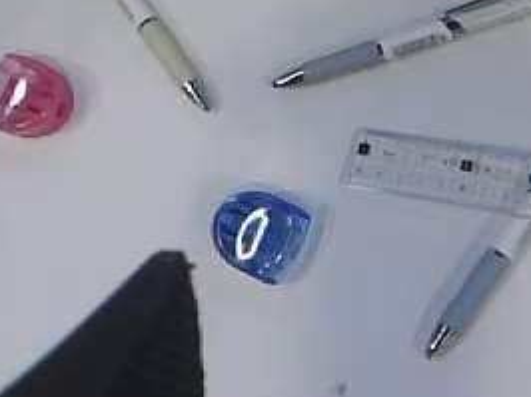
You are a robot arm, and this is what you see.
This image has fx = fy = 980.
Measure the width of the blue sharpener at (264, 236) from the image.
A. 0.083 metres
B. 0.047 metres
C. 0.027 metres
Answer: B. 0.047 metres
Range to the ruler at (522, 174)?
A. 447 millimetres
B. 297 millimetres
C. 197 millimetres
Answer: A. 447 millimetres
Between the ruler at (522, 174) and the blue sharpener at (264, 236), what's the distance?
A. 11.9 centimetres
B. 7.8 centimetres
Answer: A. 11.9 centimetres
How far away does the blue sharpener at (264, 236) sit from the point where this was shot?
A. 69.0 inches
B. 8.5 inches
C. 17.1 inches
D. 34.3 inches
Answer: C. 17.1 inches
